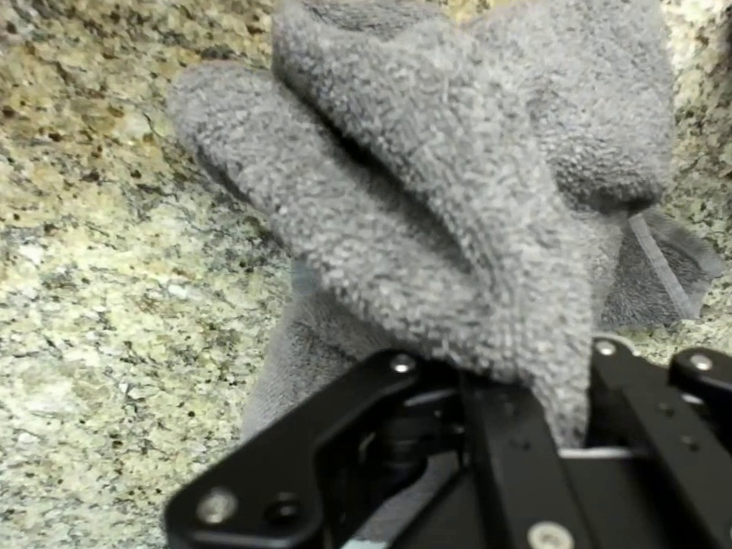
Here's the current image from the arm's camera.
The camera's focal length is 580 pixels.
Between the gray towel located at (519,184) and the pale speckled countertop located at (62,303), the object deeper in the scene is the pale speckled countertop.
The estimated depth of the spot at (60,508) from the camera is 45.7cm.
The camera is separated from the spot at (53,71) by 30.8cm.
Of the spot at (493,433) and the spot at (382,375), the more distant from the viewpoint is the spot at (382,375).
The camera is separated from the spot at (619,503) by 8.3cm.
